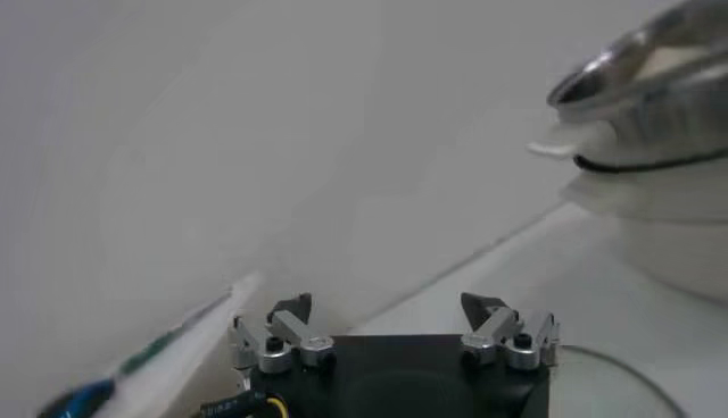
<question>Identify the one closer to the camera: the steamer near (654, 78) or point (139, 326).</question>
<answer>the steamer near (654, 78)</answer>
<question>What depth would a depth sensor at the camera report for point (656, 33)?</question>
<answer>around 419 millimetres</answer>
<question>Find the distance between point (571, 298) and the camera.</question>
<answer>around 442 millimetres</answer>
